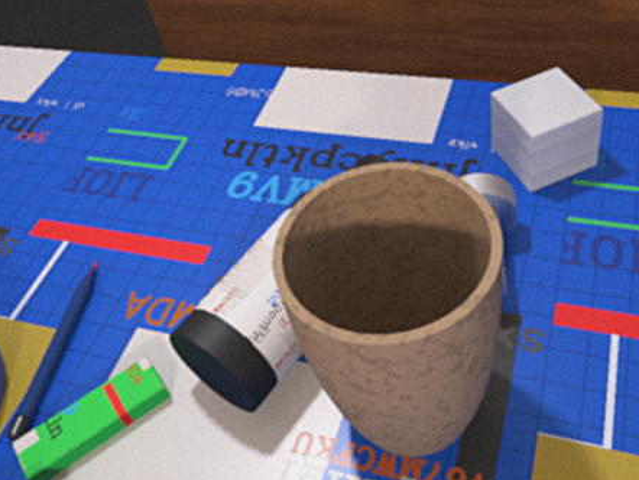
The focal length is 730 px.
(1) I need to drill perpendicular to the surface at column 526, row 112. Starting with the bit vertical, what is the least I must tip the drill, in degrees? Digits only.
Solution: 0
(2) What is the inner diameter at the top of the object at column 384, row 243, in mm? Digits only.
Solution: 73
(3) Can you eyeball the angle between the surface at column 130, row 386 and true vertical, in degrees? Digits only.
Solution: 90
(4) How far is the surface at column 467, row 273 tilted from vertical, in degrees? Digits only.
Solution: 4
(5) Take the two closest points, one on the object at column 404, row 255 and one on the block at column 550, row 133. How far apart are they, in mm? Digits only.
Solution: 101
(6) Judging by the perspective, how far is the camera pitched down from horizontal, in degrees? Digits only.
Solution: 49
